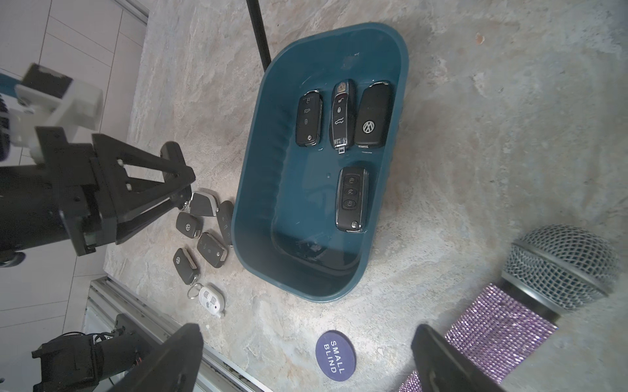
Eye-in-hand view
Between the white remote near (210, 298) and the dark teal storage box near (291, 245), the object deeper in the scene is the white remote.
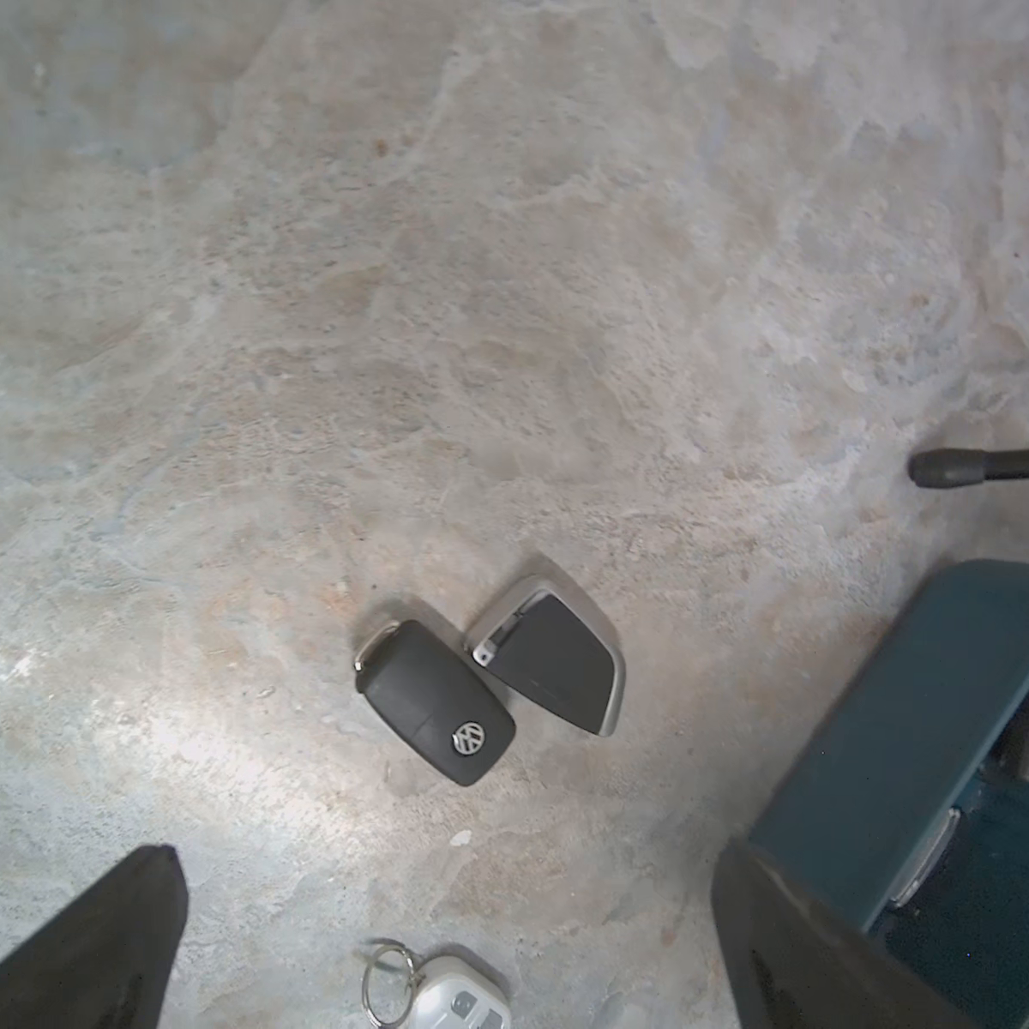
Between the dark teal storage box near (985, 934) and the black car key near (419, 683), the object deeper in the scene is the dark teal storage box.
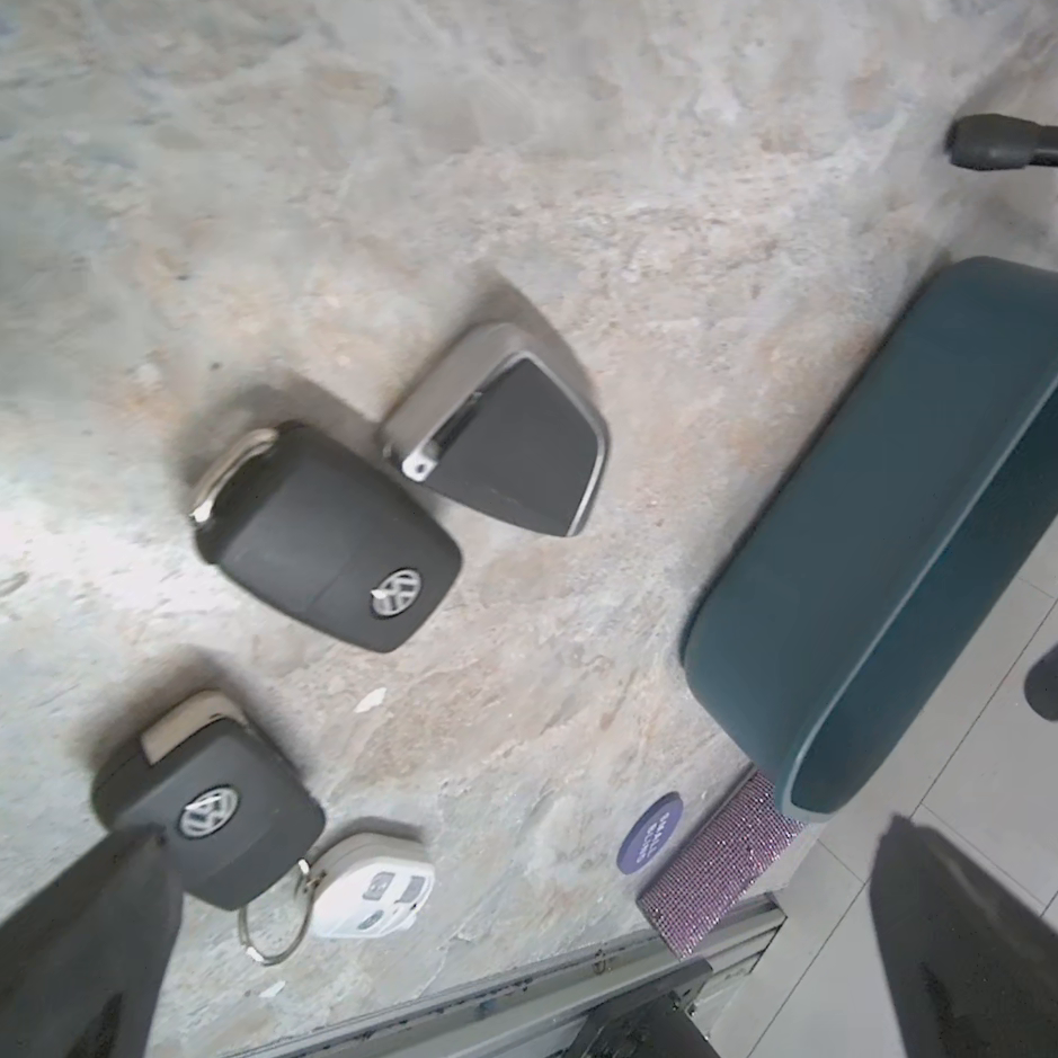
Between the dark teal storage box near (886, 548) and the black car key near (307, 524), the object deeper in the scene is the dark teal storage box.
